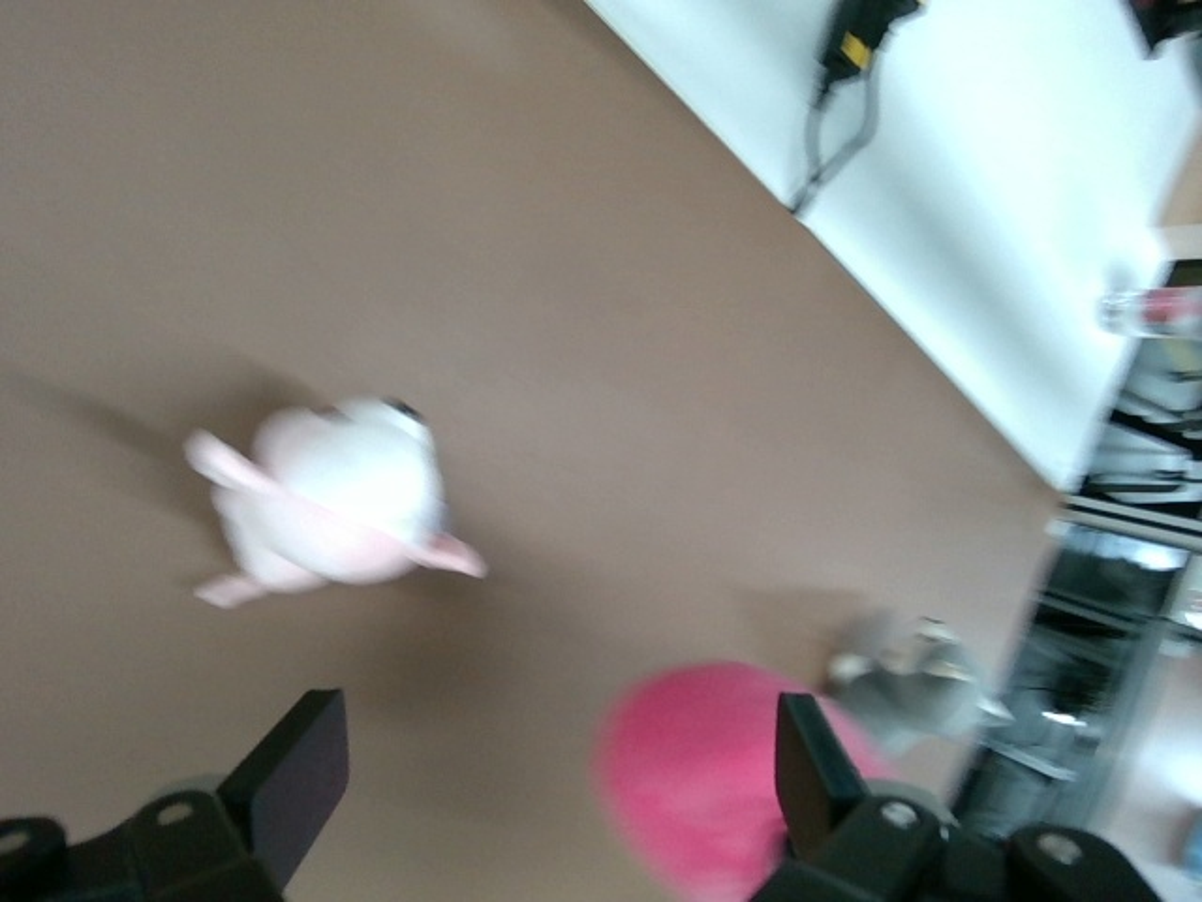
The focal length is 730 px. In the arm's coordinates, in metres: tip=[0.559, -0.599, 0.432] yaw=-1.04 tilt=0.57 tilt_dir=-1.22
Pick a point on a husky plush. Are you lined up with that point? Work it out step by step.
Husky plush: at (335, 497)
Where the gripper would land: (318, 501)
Offset right in the picture ≈ 0.008 m
Offset up in the picture ≈ 0.001 m
Picture right, in the arm's axes = (cos(yaw), sin(yaw)) = (cos(-1.04), sin(-1.04)) = (0.506, -0.862)
Picture up, in the arm's axes = (-sin(yaw), cos(yaw)) = (0.862, 0.506)
Move = offset right * picture right + offset up * picture up = 0.008 * (0.506, -0.862) + 0.001 * (0.862, 0.506) = (0.005, -0.006) m
Target = tip + move = (0.559, -0.599) + (0.005, -0.006) = (0.564, -0.605) m
Length of the move = sqrt(0.005^2 + (-0.006)^2) = 0.008 m
Lined up (within 0.02 m)? 0.008 < 0.02, so yes
